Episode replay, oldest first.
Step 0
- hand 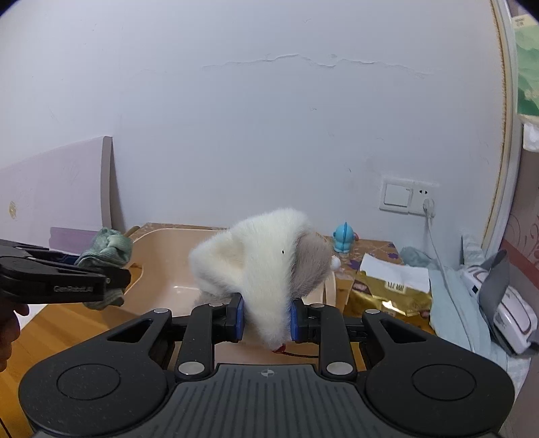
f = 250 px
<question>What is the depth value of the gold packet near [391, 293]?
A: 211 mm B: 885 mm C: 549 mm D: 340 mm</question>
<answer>D</answer>
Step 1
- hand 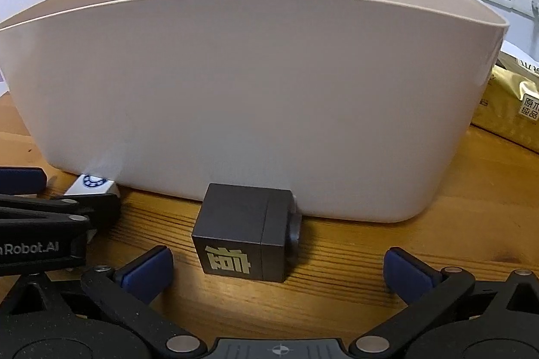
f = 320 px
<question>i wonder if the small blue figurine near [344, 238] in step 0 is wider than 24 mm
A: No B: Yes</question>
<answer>B</answer>
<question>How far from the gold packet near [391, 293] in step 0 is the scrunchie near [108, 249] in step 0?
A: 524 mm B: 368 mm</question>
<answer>B</answer>
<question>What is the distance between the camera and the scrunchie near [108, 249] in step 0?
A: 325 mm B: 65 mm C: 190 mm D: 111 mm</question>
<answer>C</answer>
